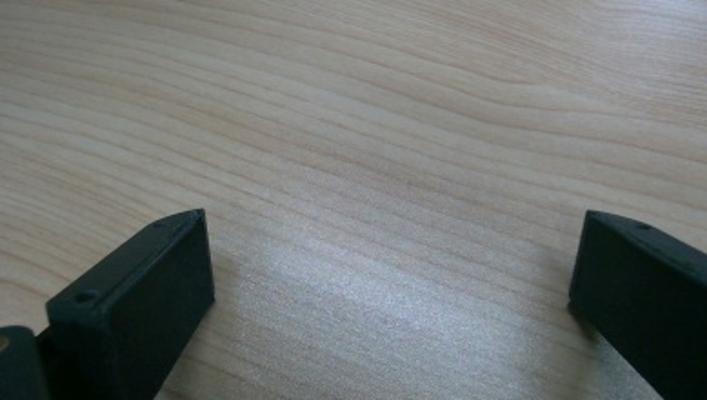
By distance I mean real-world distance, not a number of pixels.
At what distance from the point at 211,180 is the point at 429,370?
7.9 cm

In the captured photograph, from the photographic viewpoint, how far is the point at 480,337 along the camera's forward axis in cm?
9.6

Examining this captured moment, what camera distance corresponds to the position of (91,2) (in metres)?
0.152

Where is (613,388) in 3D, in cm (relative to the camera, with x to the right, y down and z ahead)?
(6.0, 4.4, 9.1)

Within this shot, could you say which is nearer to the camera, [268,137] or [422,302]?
[422,302]

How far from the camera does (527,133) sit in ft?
0.400

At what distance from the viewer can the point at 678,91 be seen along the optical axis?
5.06 inches

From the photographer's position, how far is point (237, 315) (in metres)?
0.099

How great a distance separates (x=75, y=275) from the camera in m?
0.104

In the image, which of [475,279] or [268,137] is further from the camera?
[268,137]

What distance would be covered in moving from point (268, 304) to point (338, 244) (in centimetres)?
2.4

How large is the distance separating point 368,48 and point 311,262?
0.080 meters

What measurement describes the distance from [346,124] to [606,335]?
0.285ft

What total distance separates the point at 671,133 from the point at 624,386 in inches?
3.13

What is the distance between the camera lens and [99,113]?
0.128 meters

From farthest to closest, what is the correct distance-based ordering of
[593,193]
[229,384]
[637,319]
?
[593,193]
[229,384]
[637,319]

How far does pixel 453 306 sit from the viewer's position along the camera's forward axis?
9.9cm

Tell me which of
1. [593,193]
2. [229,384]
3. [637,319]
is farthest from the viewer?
[593,193]

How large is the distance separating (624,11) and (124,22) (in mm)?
187

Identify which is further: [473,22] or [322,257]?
[473,22]

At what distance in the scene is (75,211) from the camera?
0.368 ft

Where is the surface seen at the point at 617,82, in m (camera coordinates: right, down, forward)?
(0.088, -0.039, 0.131)

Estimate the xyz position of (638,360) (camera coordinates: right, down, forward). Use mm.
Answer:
(50, 28, 69)
